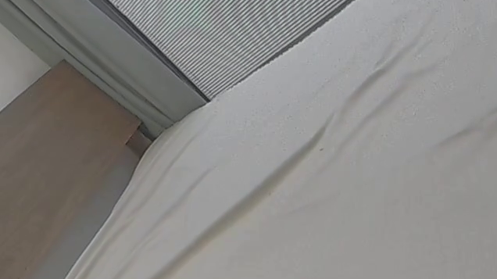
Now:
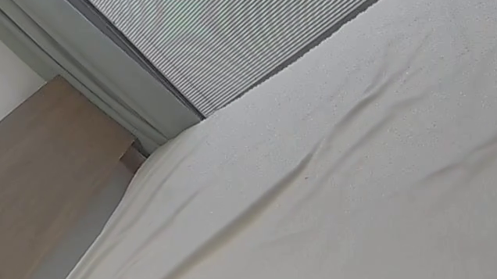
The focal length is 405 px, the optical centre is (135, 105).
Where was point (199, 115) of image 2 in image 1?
[205, 97]
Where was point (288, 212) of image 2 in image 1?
[305, 183]
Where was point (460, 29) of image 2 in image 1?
[468, 3]
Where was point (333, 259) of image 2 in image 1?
[354, 224]
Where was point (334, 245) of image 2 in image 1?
[354, 211]
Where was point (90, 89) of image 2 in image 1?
[95, 73]
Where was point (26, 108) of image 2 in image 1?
[31, 93]
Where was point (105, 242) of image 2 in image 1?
[115, 224]
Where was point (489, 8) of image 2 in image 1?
out of view
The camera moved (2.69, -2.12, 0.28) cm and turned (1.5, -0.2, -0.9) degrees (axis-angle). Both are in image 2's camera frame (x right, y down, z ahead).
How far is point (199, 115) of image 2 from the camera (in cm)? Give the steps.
Match in image 1: (205, 97)
Lens distortion: small
With the camera's turn undone = (205, 97) rotated by (-1.5, 0.2, 0.9) degrees = (206, 109)
Shift in x = 206 − 199 = 7 px, too small to triangulate
Depth by eye ≈ 145.8 cm
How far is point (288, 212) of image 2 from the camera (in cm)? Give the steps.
Match in image 1: (305, 183)
Lens distortion: too large to triangulate
Depth by eye ≈ 53.4 cm
